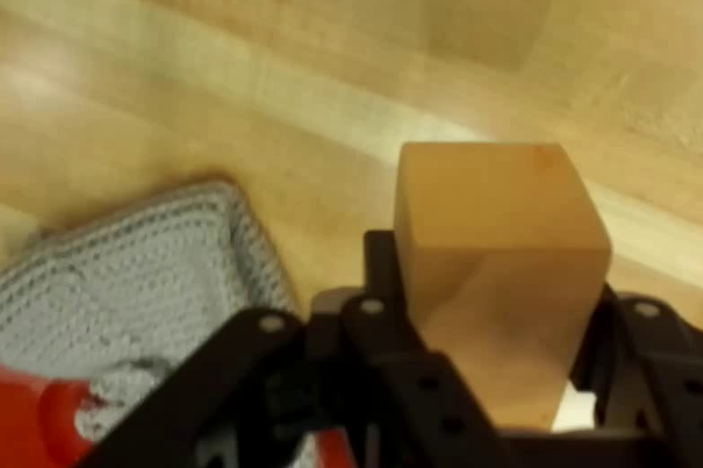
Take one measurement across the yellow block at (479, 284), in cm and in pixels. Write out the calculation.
Physical size ≈ 3.7 cm
Edge pixels: (403, 283), (603, 288)
Size in pixels = √((603 − 403)² + (288 − 283)²) = 200 px
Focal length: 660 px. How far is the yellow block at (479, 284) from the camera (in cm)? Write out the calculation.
Depth = focal length × physical size / size in pixels = 660 × 3.7 / 200 = 12.2 cm
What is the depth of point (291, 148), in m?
0.269
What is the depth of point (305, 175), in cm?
27.6
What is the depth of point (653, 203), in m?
0.258
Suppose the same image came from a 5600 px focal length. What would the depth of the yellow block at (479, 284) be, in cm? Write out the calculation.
Depth = focal length × physical size / size in pixels = 5600 × 3.7 / 200 = 103.6 cm
